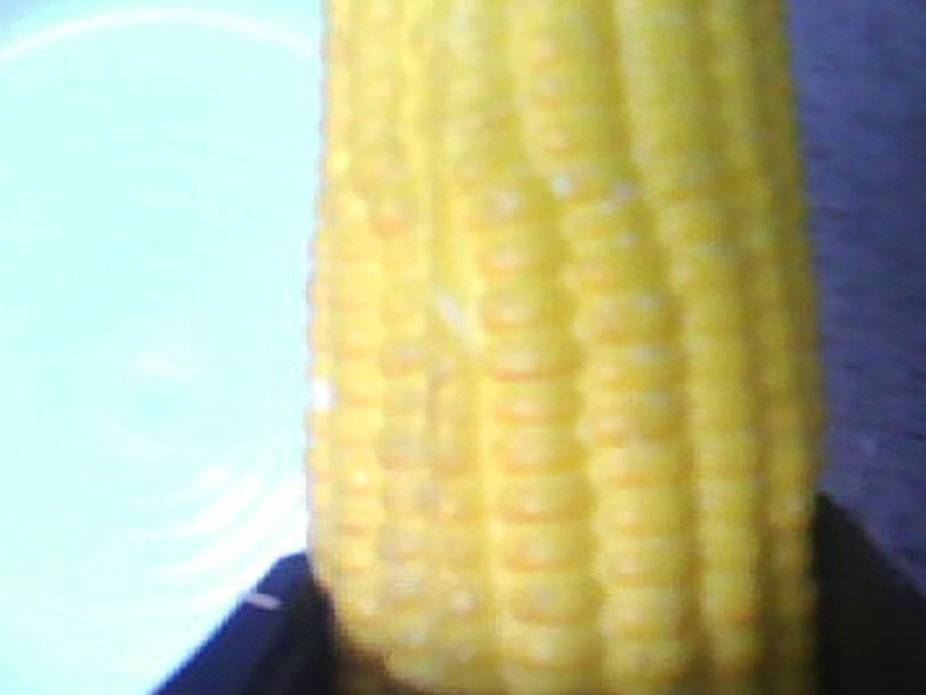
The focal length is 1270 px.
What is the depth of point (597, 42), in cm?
9.7
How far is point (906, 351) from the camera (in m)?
0.23
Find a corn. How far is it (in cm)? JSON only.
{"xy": [564, 465], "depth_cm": 9.2}
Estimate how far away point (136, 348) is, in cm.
25.8
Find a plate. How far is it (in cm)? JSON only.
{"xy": [22, 200], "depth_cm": 26.7}
